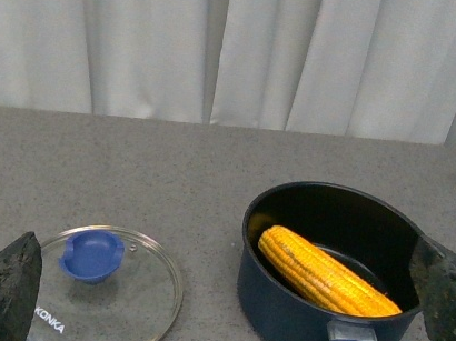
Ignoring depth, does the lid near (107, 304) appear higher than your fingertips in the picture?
no
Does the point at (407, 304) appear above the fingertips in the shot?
no
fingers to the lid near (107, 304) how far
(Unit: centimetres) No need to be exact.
35
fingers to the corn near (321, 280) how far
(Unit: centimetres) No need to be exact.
31
